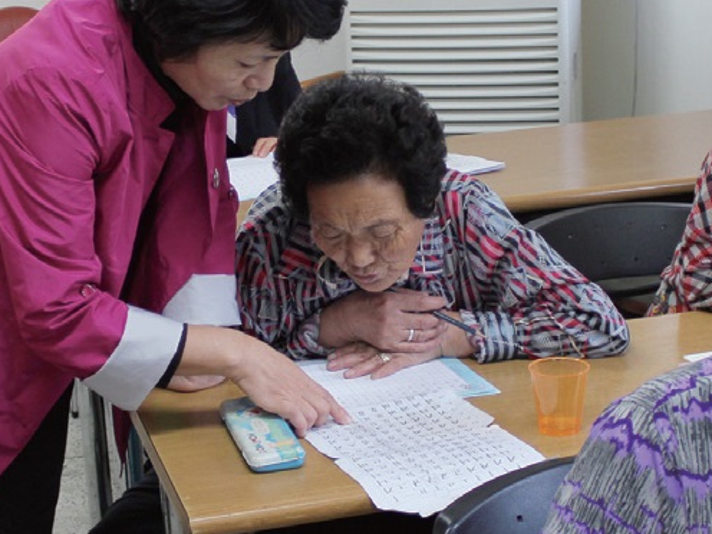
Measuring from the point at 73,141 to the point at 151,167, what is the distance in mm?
172

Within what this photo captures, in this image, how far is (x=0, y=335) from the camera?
5.94 feet

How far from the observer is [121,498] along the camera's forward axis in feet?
7.30

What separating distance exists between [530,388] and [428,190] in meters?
0.31

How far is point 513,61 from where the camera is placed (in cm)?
448

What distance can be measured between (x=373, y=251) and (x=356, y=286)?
15 cm

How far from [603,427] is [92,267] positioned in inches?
28.0

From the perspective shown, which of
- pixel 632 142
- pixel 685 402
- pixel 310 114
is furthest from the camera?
pixel 632 142

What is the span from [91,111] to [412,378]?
2.07 feet

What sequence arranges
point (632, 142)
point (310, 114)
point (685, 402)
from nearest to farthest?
point (685, 402), point (310, 114), point (632, 142)

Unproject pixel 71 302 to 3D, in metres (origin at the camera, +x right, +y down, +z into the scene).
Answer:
(-0.33, 0.04, 1.68)

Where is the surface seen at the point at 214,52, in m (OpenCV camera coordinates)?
(-0.16, -0.25, 1.67)

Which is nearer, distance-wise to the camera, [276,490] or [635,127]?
[276,490]

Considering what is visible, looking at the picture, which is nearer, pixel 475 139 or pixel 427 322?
pixel 427 322

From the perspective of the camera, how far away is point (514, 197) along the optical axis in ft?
9.74

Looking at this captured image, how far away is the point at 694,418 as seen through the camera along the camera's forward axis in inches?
47.8

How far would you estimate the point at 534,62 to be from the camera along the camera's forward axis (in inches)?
176

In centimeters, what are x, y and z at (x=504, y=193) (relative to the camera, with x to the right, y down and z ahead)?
(31, -15, 302)

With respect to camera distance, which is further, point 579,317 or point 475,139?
point 475,139

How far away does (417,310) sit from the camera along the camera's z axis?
7.02ft

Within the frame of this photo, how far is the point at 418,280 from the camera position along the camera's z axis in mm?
2177

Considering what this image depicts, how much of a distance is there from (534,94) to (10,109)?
3.00 metres

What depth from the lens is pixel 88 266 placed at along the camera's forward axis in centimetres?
170
